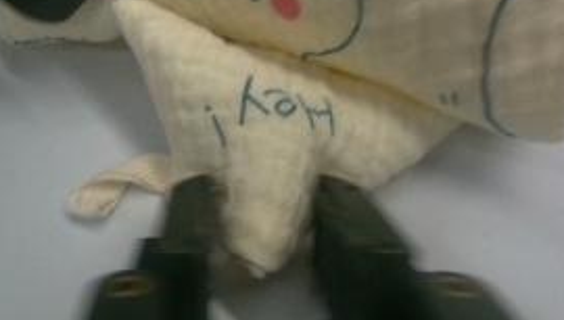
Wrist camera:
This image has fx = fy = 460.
### What is the depth value of the small loop tag at (109, 193)?
I'd say 0.122 m.

### What is the depth value of point (404, 252)?
I'd say 0.070 m.

### What is the depth value of point (141, 285)?
I'd say 0.061 m.

